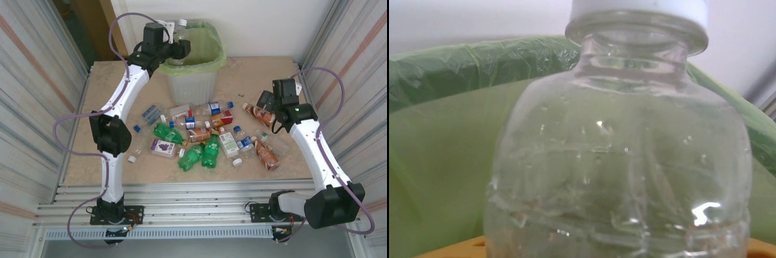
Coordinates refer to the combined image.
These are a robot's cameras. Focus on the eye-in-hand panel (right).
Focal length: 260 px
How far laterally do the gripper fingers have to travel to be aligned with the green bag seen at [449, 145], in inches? About 3.8 inches to the left.
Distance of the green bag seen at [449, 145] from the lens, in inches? Roughly 6.4 inches.
